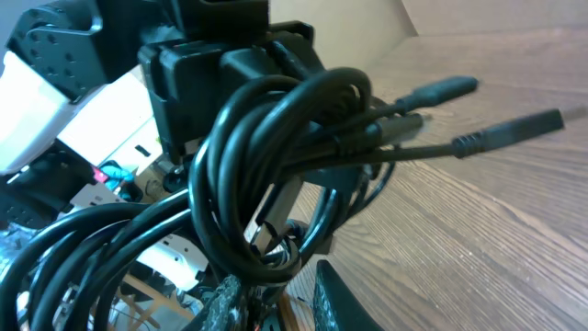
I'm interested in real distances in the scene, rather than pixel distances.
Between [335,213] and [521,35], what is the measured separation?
0.749 metres

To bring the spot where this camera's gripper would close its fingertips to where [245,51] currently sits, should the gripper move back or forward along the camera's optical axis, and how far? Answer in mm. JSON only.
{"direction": "forward", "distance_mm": 39}

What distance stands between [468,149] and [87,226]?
146 millimetres

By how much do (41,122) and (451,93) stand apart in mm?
334

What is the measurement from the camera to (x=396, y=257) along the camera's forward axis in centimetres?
44.5

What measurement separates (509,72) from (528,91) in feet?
0.274

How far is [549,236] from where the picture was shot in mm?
340

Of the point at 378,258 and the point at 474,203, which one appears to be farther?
the point at 378,258

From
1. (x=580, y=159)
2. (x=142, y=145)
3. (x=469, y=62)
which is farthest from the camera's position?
(x=142, y=145)

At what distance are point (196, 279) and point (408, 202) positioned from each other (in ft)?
1.171

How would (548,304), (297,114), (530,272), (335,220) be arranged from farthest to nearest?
(530,272) → (548,304) → (335,220) → (297,114)

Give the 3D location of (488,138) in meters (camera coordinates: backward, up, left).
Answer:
(-0.112, 0.010, -0.074)

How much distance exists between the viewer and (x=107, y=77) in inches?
8.26

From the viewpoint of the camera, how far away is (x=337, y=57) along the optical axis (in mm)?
998

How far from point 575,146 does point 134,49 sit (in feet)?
1.734

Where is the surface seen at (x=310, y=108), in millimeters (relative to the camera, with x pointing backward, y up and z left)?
(-91, 17, -6)

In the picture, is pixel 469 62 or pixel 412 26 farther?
pixel 412 26

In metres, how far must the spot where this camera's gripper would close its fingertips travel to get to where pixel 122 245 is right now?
0.059

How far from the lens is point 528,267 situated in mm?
332

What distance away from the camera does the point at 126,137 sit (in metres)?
3.279

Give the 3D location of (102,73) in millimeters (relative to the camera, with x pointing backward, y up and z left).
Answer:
(-208, 64, 133)

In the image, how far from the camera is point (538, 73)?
1.722 ft

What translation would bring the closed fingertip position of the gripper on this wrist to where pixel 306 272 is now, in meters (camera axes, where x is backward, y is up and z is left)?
(-0.442, -0.161, -0.028)

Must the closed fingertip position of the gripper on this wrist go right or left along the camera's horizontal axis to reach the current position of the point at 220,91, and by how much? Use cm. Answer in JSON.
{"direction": "left", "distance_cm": 3.4}

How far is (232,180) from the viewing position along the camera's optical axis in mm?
82

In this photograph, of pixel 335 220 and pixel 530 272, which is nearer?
pixel 335 220

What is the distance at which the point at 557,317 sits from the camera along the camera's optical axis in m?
0.289
